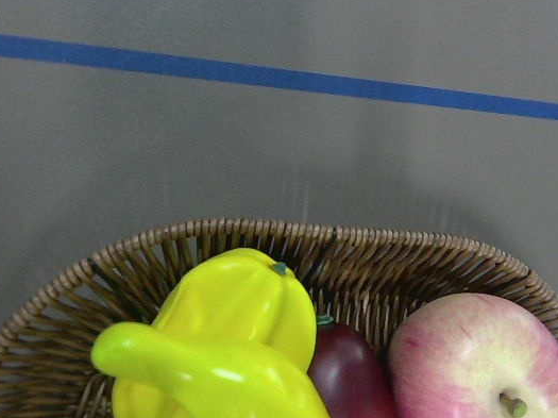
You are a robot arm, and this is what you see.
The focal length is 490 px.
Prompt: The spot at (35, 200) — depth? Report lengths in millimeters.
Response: Roughly 235 mm.

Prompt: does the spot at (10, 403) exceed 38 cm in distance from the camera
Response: no

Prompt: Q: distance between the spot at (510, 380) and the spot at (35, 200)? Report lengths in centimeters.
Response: Roughly 22.9 cm.

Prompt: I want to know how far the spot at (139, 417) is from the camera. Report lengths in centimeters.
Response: It's roughly 19.0 cm from the lens.

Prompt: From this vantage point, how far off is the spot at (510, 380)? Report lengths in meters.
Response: Its depth is about 0.205 m.

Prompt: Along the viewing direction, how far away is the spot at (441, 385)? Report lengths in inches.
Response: The depth is 8.0 in.

